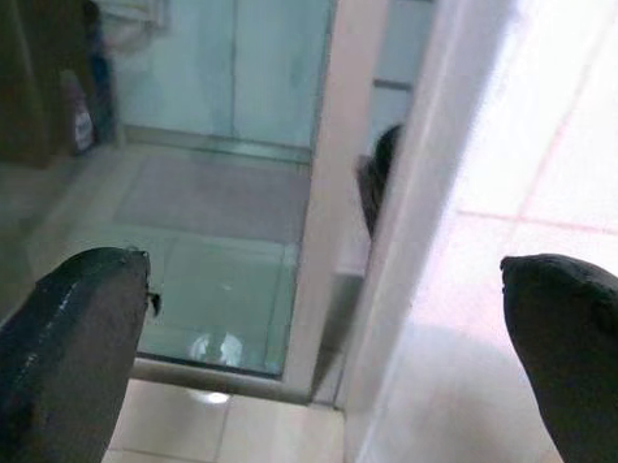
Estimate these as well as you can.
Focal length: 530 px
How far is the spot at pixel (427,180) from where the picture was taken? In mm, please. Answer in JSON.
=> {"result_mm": 568}
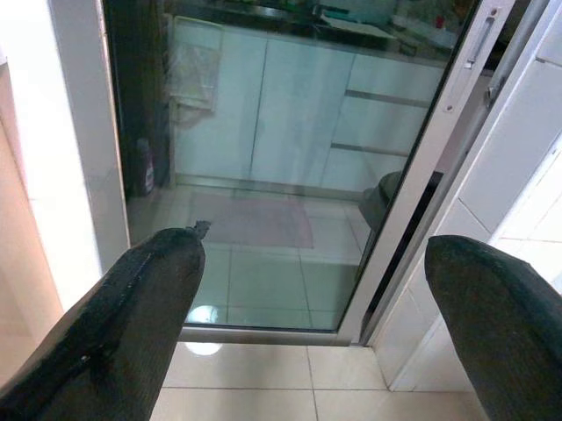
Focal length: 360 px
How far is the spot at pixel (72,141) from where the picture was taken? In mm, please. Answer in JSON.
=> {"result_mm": 463}
